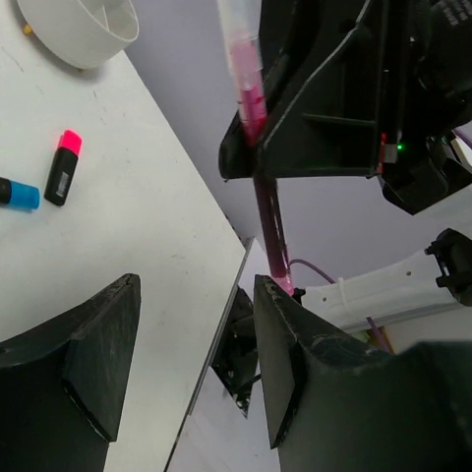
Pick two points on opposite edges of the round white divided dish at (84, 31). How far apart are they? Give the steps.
Physical size ≈ 14.3 cm
Edges: (34, 34), (138, 34)
Apparent size = 138 - 34 = 104 px
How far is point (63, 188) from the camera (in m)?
0.44
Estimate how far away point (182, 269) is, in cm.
61.4
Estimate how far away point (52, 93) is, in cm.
49.9
